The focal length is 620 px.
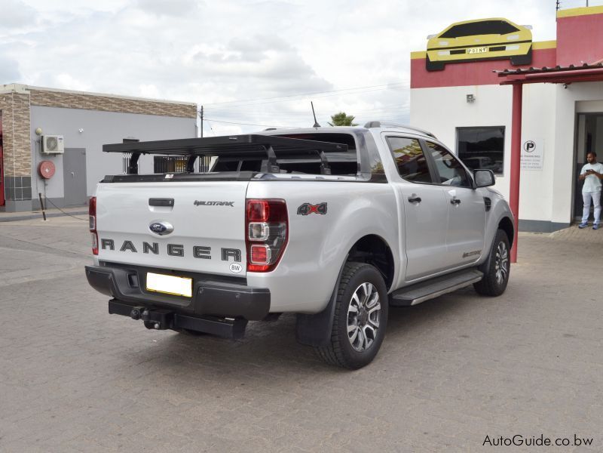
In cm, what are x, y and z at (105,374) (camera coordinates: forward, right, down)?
(474, -149, 113)

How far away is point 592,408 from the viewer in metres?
3.99

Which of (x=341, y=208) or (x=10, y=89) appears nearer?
(x=341, y=208)

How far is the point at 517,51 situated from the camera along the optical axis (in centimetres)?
1410

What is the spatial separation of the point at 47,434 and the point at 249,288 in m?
1.46

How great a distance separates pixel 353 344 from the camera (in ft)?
15.4

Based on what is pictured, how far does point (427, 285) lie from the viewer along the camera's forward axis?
5.86 metres

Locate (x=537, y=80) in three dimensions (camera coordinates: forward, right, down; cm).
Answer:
(987, 374, -231)

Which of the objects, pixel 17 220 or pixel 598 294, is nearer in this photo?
pixel 598 294

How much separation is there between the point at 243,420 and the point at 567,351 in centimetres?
293

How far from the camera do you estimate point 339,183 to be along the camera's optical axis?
4.59 metres

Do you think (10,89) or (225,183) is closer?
(225,183)

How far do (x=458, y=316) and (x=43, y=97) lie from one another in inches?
801

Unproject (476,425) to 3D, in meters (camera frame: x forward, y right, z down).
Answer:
(3.75, 1.05, 1.19)

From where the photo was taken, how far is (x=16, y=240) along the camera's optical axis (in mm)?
13688

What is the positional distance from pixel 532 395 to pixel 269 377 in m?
1.85

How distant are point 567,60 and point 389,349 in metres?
10.7

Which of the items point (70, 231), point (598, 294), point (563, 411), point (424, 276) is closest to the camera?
point (563, 411)

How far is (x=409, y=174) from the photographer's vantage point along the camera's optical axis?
5668 mm

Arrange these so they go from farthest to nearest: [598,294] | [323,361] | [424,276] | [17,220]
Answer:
[17,220], [598,294], [424,276], [323,361]

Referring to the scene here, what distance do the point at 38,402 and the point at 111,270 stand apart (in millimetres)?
1017

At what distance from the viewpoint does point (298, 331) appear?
4.49 m

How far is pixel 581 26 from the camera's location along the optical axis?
13469 millimetres
